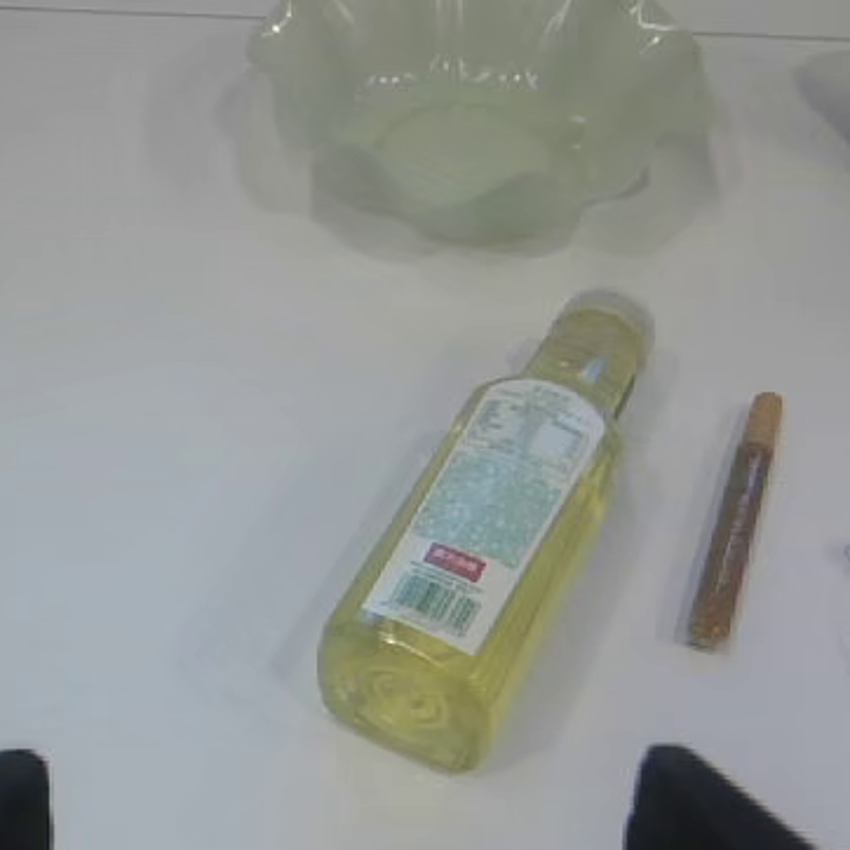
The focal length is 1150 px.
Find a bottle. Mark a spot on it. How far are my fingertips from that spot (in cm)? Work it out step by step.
Where the fingertips would meet: pixel (340, 828), depth ≈ 12.0 cm
Bottle: pixel (435, 632), depth ≈ 34.5 cm
Forward = object depth - fingertip depth = 34.5 - 12.0 = 22.5 cm
Right of the fingertips ≈ 3.3 cm
Down from the fingertips ≈ 0.1 cm
Straight-line distance = √(forward² + right² + down²) = √(22.5² + 3.3² + 0.1²) = 22.7 cm
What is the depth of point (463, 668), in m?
0.340
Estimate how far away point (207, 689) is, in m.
0.404
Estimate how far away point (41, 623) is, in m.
0.419
